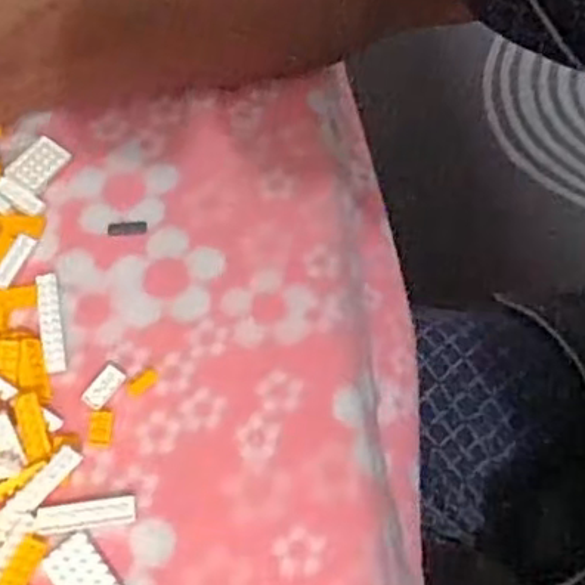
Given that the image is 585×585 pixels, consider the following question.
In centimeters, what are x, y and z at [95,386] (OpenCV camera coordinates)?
(-7.1, 3.3, 30.1)

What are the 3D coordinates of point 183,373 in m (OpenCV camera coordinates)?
(-0.040, 0.029, 0.309)

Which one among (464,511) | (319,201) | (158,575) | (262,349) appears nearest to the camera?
(158,575)

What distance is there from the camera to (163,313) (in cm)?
31.9

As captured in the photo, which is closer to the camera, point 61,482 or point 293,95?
point 61,482

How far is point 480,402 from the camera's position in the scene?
50.0 centimetres

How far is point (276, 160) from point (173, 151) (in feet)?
0.149

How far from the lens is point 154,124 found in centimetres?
35.5

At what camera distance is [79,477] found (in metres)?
0.289

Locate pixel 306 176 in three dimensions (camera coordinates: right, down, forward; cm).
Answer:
(0.6, -5.1, 35.7)

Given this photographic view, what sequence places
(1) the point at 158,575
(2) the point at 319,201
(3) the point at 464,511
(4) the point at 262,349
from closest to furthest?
(1) the point at 158,575, (4) the point at 262,349, (2) the point at 319,201, (3) the point at 464,511

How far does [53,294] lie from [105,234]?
0.109 feet

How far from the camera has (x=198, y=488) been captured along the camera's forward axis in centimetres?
29.2

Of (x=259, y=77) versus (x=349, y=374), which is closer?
(x=349, y=374)

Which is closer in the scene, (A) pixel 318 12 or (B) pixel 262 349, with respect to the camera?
(B) pixel 262 349

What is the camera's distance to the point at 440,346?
50.8cm

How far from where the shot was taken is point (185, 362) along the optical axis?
0.311 m

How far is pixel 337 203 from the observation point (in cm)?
35.4

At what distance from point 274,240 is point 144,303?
59mm

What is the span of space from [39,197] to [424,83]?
0.451m

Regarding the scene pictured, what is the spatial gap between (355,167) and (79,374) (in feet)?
0.862

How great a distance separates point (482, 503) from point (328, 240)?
22.8 cm

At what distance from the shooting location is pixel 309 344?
0.319m
